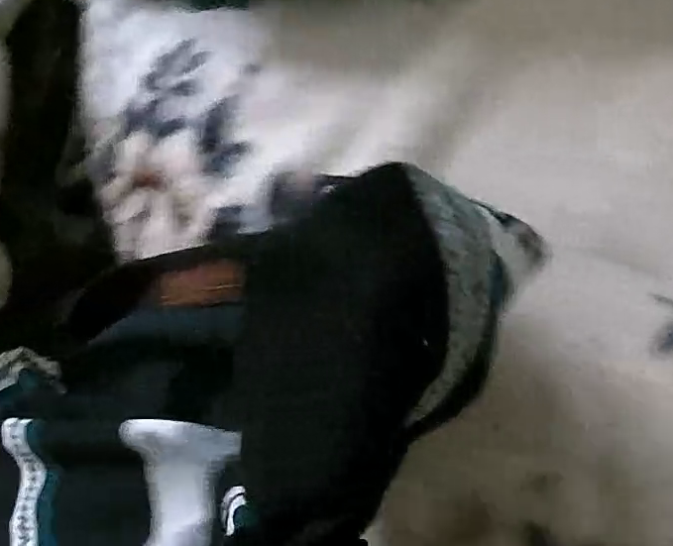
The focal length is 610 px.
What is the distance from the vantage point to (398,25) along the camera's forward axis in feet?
0.873

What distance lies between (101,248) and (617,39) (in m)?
0.288

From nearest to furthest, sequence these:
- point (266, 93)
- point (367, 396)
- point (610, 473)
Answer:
point (367, 396) < point (610, 473) < point (266, 93)

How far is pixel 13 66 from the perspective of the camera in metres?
0.362

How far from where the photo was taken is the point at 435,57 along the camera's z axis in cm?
25.7

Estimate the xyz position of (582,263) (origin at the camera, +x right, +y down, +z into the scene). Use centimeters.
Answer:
(9.4, -0.6, 22.4)

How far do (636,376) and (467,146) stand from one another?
0.372ft

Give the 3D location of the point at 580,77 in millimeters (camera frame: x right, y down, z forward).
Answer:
(97, -82, 227)

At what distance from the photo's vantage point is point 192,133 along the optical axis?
318mm

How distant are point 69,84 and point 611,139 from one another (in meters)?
0.325

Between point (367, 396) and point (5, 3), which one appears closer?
point (367, 396)

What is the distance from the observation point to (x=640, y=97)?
215 millimetres

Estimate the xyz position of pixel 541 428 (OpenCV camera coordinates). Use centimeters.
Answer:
(8.0, 5.8, 22.3)

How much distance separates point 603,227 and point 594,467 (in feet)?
0.299

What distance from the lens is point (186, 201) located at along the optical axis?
0.315 m

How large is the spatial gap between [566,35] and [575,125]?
0.040 m

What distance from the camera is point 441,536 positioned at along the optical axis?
0.234 metres

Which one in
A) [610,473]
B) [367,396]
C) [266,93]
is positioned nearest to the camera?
[367,396]

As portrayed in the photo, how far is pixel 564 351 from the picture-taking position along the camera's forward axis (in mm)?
224

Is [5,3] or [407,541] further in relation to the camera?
[5,3]

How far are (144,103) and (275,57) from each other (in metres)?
0.091

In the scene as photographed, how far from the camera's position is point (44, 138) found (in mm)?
365
